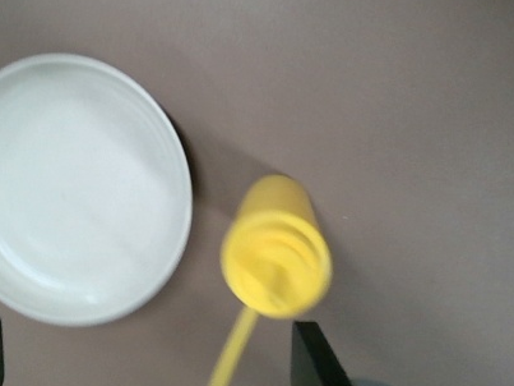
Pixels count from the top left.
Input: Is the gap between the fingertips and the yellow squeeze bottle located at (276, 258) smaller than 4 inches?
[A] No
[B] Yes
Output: [B] Yes
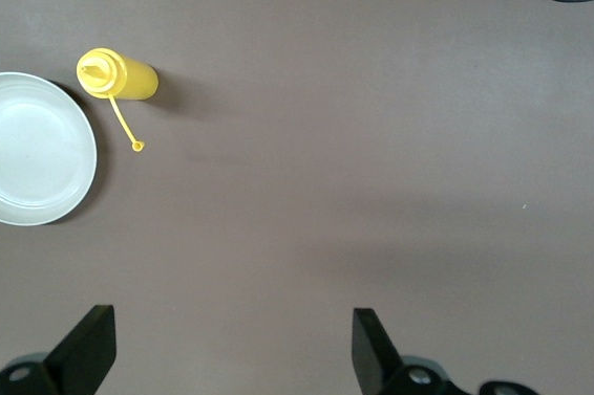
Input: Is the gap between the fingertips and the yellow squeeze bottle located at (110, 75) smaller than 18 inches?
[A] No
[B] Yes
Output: [B] Yes
